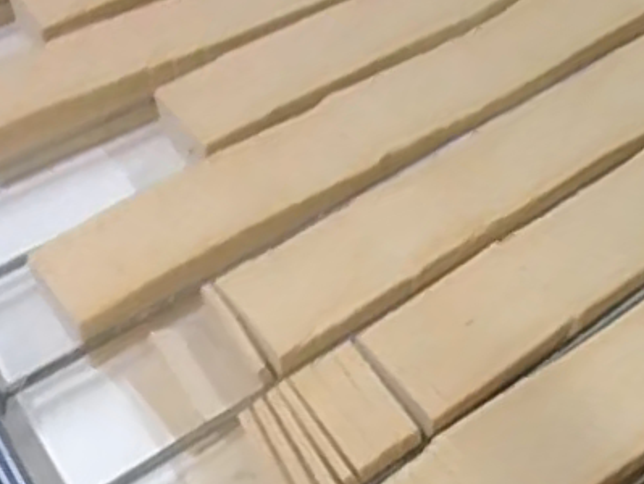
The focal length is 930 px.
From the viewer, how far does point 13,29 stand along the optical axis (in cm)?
84.1

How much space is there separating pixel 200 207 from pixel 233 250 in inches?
1.62

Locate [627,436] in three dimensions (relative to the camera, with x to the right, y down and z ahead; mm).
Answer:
(177, 113, 536)

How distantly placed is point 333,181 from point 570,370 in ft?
0.70

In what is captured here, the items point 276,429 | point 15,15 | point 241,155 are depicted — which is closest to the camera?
point 276,429

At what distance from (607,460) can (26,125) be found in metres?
0.48

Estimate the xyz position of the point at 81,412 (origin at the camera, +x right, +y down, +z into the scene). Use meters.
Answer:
(-0.159, 0.113, 0.613)

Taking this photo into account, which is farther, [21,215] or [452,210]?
[21,215]

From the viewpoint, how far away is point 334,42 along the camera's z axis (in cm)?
78.6

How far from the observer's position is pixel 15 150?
2.344 ft

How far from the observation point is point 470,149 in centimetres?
69.1

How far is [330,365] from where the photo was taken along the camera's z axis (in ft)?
1.90

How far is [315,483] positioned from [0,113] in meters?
0.40

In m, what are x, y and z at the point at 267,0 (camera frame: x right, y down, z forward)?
(-0.048, -0.209, 0.818)

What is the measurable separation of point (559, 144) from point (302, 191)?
194 mm

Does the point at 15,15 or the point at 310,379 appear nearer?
the point at 310,379

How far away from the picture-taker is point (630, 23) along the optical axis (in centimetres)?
78.3

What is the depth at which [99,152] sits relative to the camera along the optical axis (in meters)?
0.77

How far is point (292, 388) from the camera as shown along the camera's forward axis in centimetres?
56.3

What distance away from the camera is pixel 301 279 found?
619 mm

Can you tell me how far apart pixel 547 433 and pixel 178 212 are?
28.9 cm

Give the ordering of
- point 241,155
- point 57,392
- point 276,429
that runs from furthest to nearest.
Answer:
point 241,155
point 57,392
point 276,429

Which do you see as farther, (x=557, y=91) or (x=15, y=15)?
(x=15, y=15)
